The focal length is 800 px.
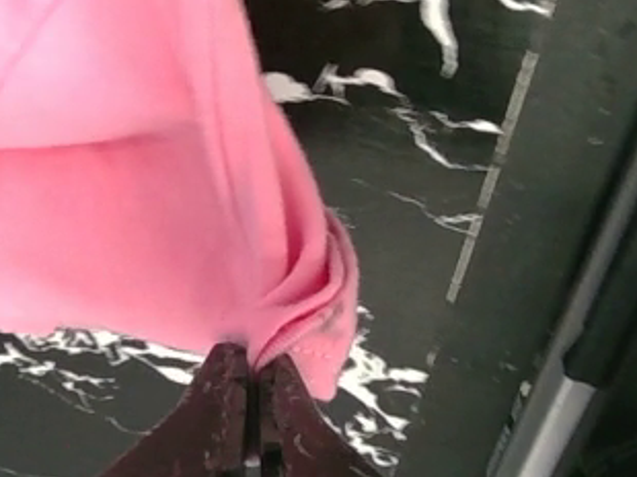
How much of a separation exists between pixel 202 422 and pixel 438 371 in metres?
0.187

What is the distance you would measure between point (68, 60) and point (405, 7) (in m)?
0.088

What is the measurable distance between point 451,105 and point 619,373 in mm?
104

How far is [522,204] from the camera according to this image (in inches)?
9.60

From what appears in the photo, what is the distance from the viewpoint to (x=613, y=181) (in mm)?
239

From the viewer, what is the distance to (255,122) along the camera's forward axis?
0.632 feet

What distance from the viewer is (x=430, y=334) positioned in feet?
0.861

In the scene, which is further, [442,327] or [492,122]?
[442,327]

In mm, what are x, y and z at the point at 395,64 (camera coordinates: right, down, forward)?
(20, -47, 218)

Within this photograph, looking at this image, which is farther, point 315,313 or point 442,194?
point 442,194

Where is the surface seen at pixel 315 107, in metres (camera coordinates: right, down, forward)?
(-0.001, -0.037, 0.227)

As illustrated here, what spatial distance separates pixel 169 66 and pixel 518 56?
0.297 ft

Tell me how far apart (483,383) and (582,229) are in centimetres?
6.6

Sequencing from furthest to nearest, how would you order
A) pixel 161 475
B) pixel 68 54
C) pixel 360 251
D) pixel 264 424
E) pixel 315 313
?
pixel 360 251 > pixel 68 54 > pixel 315 313 > pixel 264 424 > pixel 161 475

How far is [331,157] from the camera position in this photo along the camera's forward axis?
0.769 feet

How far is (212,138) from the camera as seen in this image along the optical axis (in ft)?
0.648

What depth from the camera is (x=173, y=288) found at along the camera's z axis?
0.211 m

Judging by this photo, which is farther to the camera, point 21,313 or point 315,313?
point 21,313

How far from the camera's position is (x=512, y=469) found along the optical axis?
11.31 inches

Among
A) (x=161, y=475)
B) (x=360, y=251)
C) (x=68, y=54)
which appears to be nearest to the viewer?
(x=161, y=475)

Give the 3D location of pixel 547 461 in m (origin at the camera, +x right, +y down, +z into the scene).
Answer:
(0.077, 0.076, 0.274)

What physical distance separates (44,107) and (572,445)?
0.195 m

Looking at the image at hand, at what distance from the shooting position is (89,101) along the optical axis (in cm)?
20.8
